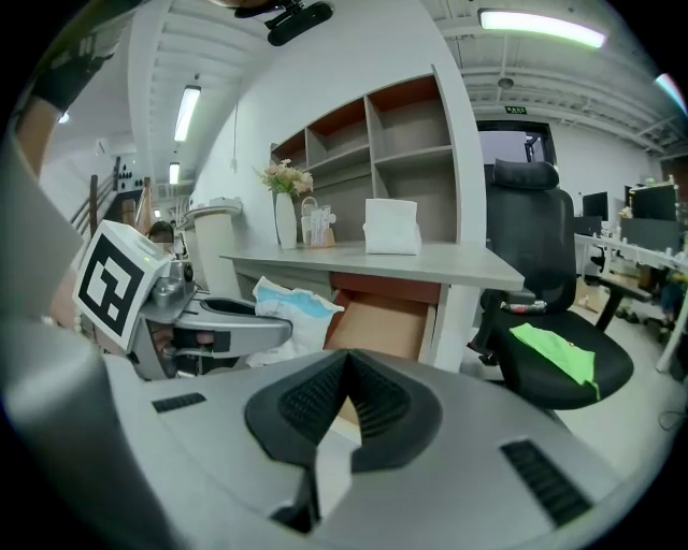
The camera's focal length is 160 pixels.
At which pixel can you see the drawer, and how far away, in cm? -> <382, 322>, 30.2 centimetres
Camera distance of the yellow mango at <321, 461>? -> yellow mango not found
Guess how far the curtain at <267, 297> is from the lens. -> not found
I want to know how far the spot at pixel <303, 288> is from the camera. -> 38.0 centimetres
